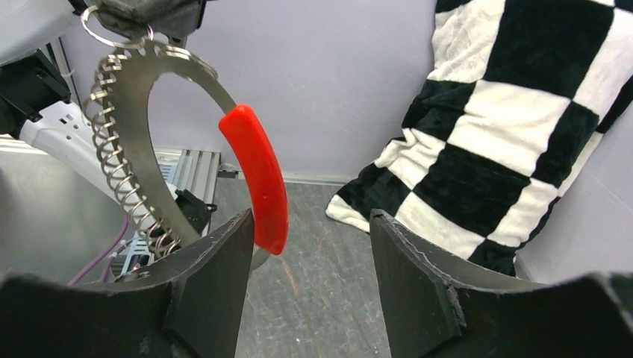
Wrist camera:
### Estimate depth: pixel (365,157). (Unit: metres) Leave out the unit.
0.862

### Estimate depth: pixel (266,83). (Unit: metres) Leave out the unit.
0.698

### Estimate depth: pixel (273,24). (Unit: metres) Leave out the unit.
0.620

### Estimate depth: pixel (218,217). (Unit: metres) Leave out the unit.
0.664

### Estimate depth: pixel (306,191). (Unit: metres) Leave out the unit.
0.772

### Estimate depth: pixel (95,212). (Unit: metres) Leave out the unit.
0.606

